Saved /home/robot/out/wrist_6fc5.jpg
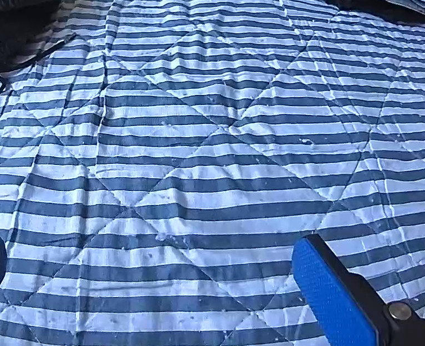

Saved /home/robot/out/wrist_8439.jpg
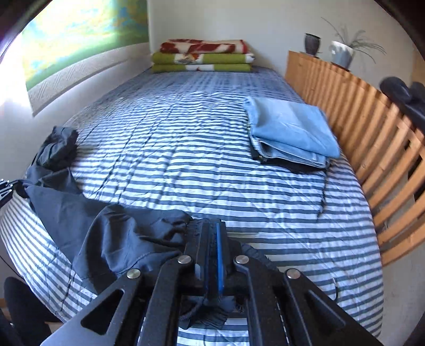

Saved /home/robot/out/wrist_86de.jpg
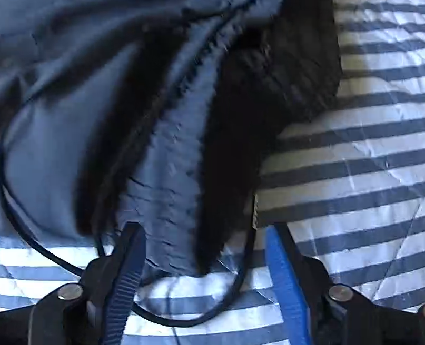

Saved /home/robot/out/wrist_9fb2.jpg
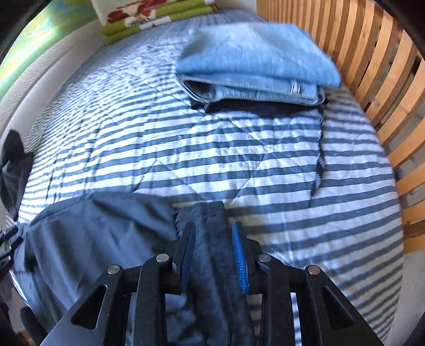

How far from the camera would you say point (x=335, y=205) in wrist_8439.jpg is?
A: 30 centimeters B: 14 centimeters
A
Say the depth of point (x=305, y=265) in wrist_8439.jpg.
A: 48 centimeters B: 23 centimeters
B
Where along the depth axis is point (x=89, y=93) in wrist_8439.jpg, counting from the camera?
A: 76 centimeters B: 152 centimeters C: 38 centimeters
A
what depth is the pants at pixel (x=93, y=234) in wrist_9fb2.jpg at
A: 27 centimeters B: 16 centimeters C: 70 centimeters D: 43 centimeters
B
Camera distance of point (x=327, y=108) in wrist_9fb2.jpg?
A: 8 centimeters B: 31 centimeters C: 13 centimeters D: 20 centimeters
D
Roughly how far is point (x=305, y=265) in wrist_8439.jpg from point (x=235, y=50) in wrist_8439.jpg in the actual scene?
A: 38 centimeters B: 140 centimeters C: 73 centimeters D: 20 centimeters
B
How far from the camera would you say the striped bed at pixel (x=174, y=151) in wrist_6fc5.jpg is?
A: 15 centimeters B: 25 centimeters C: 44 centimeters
B
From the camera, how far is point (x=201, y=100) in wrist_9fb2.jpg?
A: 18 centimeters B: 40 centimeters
A
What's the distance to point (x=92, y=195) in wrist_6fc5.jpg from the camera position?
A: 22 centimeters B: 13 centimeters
A
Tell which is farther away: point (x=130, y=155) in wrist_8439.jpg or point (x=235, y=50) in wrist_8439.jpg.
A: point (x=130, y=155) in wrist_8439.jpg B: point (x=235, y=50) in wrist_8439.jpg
B
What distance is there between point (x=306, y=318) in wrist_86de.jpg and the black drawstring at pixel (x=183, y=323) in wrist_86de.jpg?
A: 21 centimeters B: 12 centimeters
B
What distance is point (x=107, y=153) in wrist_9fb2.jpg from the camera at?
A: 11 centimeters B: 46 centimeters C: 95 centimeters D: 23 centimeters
D
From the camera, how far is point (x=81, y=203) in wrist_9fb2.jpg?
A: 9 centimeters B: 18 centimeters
B
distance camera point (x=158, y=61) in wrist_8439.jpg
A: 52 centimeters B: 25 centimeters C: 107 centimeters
C
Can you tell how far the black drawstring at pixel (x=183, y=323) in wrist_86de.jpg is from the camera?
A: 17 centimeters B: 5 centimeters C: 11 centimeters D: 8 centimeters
A
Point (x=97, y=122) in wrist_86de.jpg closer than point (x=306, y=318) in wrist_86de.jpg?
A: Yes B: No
B
